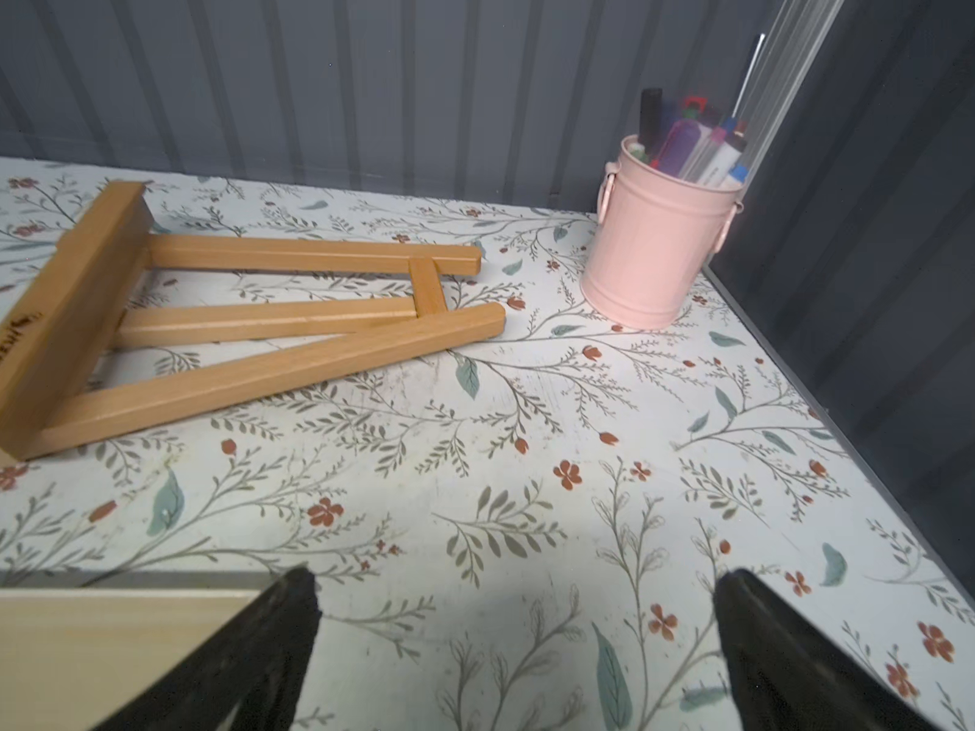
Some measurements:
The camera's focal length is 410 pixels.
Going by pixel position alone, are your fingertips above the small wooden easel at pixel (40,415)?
no
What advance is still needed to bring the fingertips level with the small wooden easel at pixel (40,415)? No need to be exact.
9 centimetres
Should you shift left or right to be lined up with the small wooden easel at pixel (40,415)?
left
